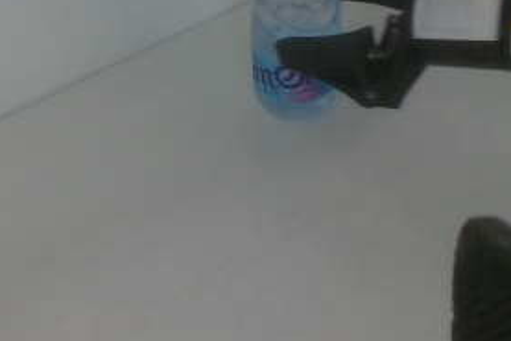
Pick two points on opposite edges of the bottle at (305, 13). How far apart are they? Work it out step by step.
Physical size: about 6.3 cm
Edge pixels: (251, 13), (342, 13)
Apparent size = 342 - 251 = 91 px
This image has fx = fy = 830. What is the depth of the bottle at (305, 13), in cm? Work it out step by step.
Depth = focal length * physical size / apparent size = 830 * 6.3 / 91 = 57.5 cm
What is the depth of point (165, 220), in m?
0.583
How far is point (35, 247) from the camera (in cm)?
57.7
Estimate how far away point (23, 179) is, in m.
0.625
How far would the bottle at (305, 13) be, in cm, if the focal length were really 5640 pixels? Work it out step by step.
Depth = focal length * physical size / apparent size = 5640 * 6.3 / 91 = 390.5 cm
